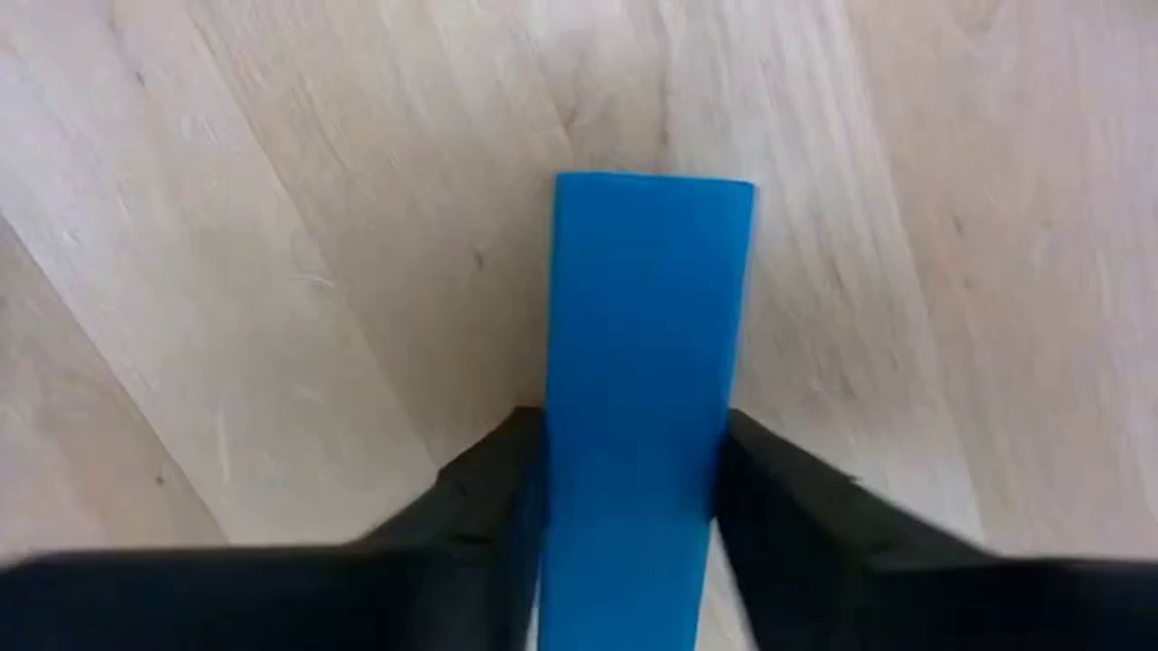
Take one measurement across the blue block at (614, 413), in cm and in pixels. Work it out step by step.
Actual span ~ 2.8 cm
Endpoints: (548, 410), (725, 419)
Apparent span = sqrt((725 - 548)**2 + (419 - 410)**2) = 177 px
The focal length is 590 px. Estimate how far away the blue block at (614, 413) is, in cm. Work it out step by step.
Depth = focal length * actual span / apparent span = 590 * 2.8 / 177 = 9.3 cm
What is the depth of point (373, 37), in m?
0.084
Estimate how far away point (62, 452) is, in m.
0.102
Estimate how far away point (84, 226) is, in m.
0.091
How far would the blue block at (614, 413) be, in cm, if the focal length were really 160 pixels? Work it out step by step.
Depth = focal length * actual span / apparent span = 160 * 2.8 / 177 = 2.5 cm
